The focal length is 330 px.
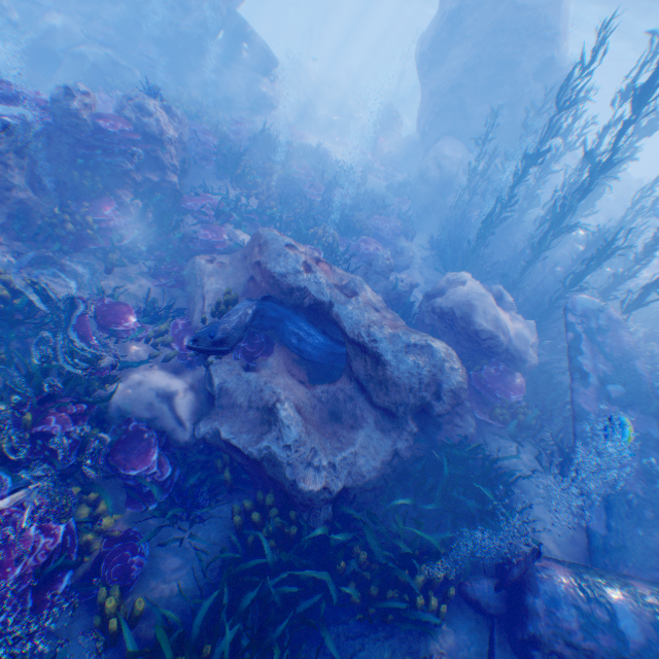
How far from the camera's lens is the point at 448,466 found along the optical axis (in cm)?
662

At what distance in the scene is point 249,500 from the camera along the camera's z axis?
5672 mm

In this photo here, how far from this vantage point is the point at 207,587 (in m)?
4.90

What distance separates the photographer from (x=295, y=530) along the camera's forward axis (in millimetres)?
5371

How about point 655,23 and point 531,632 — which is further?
point 655,23

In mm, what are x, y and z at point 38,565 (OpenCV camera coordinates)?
(-3512, 2853, 3979)

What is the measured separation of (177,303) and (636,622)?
410 inches

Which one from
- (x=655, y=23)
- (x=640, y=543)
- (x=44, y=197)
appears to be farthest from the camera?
(x=655, y=23)

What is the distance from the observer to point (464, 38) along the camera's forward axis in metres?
17.2

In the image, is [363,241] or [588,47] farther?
[588,47]

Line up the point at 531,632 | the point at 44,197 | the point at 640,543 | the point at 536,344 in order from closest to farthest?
the point at 531,632 < the point at 640,543 < the point at 44,197 < the point at 536,344

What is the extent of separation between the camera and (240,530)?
5359 millimetres

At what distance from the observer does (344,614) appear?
16.1 feet

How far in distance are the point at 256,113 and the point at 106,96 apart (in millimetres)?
9168

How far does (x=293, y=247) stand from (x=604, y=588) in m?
7.76

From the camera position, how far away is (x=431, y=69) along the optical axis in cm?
1895

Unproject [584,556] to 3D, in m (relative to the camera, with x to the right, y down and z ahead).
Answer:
(4.65, 4.14, 6.01)

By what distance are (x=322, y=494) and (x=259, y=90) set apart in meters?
22.0

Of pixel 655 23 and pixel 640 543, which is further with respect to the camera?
pixel 655 23

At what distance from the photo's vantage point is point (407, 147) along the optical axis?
23328 mm

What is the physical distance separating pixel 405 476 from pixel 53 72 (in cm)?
2365

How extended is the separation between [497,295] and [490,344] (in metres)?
2.27

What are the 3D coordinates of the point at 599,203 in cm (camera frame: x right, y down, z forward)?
(1833, -855, 2234)
